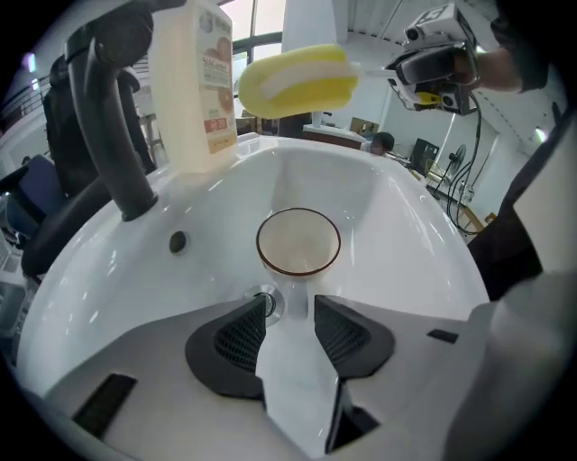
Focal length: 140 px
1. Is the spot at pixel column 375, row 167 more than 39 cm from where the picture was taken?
No.
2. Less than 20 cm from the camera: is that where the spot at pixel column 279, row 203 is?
No.
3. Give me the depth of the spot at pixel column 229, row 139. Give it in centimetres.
17.1 cm.
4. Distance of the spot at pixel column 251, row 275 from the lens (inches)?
7.7 in.
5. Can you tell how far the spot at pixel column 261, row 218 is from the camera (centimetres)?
25.2 cm.
